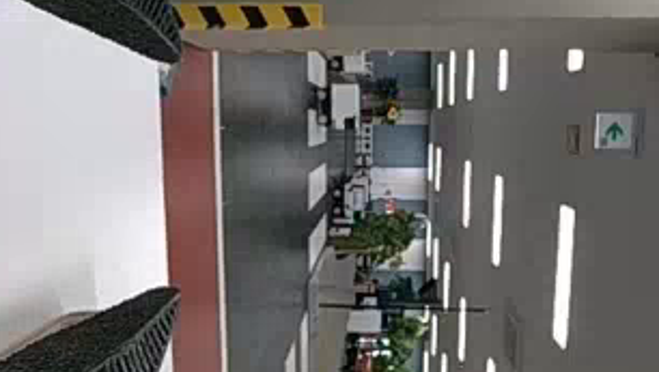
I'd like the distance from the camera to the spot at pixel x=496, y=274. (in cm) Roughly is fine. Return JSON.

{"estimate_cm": 650}

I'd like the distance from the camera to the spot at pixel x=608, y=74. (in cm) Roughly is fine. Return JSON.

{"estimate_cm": 323}

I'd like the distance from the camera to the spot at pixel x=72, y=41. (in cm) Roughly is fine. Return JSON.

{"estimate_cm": 41}

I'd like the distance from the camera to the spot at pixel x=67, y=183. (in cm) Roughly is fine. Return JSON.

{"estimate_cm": 42}

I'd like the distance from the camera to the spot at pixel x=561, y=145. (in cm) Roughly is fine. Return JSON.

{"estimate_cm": 413}

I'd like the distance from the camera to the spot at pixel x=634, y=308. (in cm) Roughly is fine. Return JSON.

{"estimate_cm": 287}

